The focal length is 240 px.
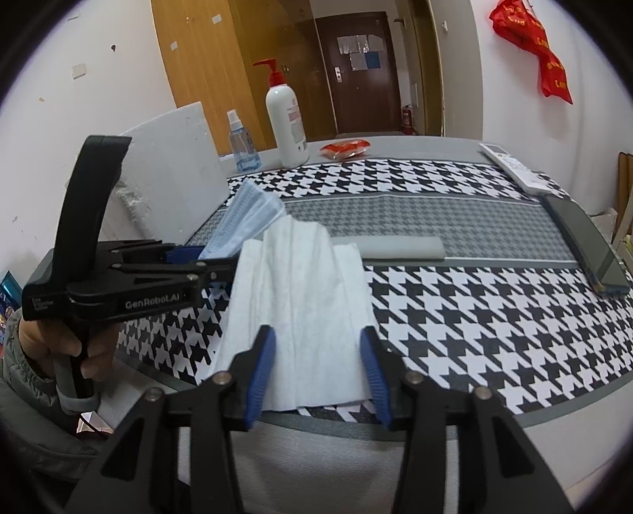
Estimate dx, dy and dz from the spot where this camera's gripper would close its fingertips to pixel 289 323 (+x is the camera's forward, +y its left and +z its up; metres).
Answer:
(0.000, 0.016, 0.007)

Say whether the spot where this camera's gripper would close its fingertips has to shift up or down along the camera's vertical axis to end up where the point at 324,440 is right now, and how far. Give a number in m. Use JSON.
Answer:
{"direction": "down", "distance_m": 0.052}

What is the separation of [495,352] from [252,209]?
0.674 feet

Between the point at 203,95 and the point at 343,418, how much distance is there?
1.740 m

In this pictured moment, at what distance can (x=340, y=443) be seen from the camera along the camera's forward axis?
9.9 centimetres

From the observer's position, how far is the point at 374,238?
19.2 cm

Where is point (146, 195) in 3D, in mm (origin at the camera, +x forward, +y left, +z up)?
(204, 182, 79)

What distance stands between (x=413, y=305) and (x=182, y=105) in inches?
71.92

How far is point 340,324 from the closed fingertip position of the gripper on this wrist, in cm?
1.4

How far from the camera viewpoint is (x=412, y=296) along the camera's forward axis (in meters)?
0.158

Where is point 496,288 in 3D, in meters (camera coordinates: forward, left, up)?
(0.144, -0.134, -0.015)

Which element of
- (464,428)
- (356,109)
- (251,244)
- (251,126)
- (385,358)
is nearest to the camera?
(464,428)

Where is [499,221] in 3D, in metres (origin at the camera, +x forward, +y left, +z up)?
(0.195, -0.189, 0.050)

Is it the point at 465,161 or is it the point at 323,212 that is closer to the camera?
the point at 323,212

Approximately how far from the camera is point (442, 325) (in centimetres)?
13.6

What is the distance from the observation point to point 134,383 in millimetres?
138

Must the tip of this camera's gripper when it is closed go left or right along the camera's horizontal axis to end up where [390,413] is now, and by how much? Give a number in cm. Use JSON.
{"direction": "right", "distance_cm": 2.3}

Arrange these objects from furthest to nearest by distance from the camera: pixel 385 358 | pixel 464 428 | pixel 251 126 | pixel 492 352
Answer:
pixel 251 126
pixel 492 352
pixel 385 358
pixel 464 428

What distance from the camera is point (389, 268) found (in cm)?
18.0

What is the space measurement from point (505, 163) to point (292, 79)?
7.026 ft

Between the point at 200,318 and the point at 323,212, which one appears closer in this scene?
the point at 200,318

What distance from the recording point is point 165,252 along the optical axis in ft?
0.592

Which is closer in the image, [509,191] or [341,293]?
[341,293]

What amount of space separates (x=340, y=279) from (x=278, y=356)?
60 mm

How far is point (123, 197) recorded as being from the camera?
0.179 metres

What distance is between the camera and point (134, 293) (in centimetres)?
10.1

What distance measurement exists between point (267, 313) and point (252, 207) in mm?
97
